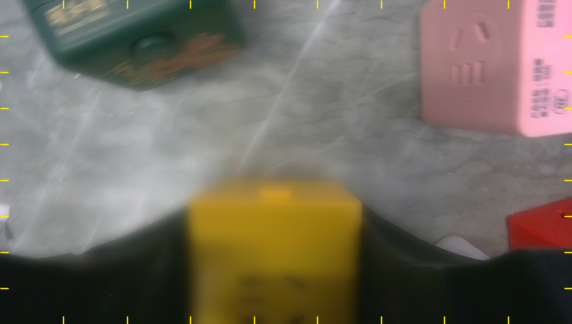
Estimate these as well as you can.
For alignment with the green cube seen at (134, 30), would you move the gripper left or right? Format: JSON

{"value": "left"}

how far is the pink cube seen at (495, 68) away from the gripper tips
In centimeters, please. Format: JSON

{"value_cm": 10.4}

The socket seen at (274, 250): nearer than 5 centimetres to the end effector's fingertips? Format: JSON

{"value": false}

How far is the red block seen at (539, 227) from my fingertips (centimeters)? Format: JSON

{"value_cm": 13.6}

